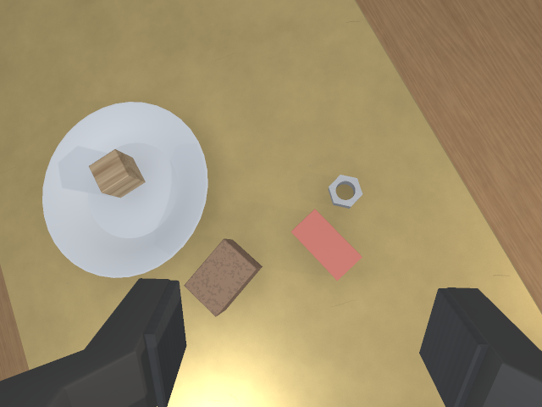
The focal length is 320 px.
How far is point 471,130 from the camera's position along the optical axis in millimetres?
1026

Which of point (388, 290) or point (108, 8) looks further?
point (108, 8)

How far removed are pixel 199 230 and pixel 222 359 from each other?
0.148 m

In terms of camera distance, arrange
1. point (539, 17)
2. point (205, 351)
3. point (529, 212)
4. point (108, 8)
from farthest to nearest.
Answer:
point (539, 17) > point (529, 212) > point (108, 8) > point (205, 351)

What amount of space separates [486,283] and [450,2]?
3.801 ft

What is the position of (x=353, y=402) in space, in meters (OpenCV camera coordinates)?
(0.086, 0.206, 0.330)

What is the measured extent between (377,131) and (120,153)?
11.79 inches

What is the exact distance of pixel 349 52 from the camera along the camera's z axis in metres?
0.383

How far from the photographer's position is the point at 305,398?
0.337 meters

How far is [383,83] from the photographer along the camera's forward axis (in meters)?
0.372

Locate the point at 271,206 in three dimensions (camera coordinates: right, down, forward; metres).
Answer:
(0.000, 0.003, 0.371)

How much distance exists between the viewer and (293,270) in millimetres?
357

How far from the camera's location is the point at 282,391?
0.341m

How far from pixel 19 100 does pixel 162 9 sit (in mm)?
236

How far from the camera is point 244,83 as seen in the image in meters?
0.397

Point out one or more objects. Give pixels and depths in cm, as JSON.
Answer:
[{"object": "box", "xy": [223, 276], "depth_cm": 32.9}, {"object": "block", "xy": [326, 244], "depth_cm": 31.6}, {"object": "cube", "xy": [116, 174], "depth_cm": 35.9}, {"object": "plate", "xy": [141, 213], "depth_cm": 38.9}, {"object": "nut", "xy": [351, 184], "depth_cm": 34.8}]

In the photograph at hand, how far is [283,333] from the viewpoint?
1.146 ft

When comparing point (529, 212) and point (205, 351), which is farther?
point (529, 212)
